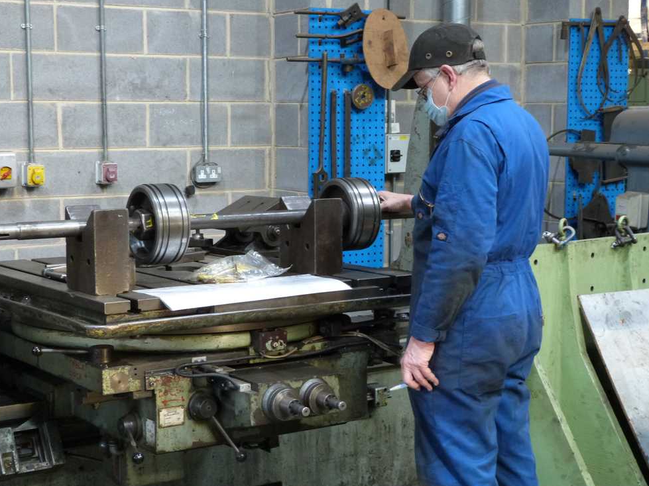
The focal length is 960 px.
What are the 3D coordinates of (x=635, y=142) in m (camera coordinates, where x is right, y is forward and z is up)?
(1.24, 3.84, 0.40)

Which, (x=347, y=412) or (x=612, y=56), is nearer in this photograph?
(x=347, y=412)

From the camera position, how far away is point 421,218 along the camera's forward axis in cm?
206

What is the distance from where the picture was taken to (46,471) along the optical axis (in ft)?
7.20

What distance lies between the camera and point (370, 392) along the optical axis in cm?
221

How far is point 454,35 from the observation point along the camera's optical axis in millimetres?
2052

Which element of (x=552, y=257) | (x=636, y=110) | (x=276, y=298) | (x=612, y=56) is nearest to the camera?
(x=276, y=298)

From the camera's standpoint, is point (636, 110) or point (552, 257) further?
point (636, 110)

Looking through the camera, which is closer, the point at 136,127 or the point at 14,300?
the point at 14,300

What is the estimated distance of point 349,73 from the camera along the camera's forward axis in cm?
412

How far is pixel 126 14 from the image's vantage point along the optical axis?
3.87 m

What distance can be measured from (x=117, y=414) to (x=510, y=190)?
959 millimetres

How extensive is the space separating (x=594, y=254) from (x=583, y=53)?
2.13 metres

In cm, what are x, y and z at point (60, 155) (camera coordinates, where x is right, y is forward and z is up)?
(-104, 380, 34)

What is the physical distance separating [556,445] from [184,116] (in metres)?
2.25

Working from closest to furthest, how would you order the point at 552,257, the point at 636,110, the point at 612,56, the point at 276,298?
the point at 276,298, the point at 552,257, the point at 636,110, the point at 612,56

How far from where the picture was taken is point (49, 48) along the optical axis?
3.72 m

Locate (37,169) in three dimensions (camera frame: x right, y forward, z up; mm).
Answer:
(-1099, 3691, 283)

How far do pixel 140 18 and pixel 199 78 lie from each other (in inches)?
13.8

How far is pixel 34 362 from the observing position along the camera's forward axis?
219 cm

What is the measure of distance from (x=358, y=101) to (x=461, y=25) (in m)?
2.00

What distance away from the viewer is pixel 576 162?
457 cm

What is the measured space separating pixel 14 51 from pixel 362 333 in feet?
6.90
